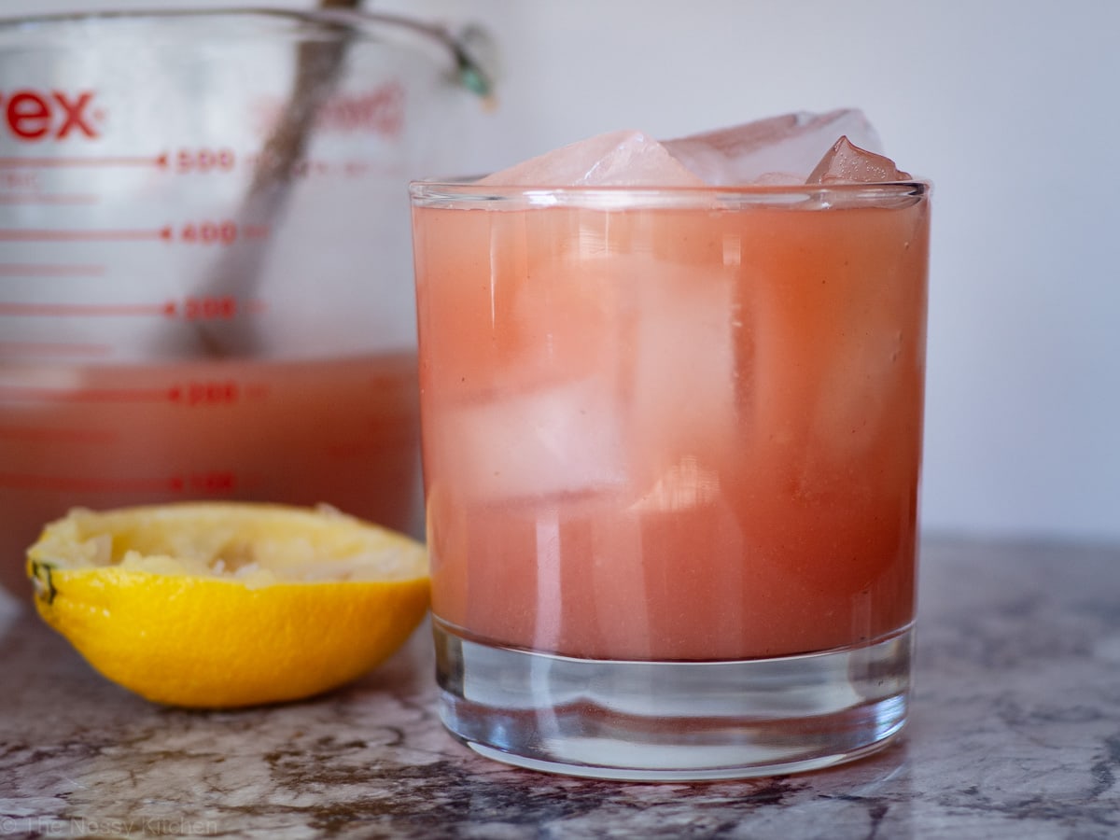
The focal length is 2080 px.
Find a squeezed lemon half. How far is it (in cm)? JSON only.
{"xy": [229, 599], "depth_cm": 35.9}
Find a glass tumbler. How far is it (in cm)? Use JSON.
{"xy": [671, 472], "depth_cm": 32.4}
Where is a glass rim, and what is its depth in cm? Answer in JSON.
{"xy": [660, 196], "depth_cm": 31.6}
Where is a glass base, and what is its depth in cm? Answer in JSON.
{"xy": [672, 709], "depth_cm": 32.6}
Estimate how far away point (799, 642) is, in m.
0.331
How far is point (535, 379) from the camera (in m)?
0.330
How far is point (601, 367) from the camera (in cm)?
32.4
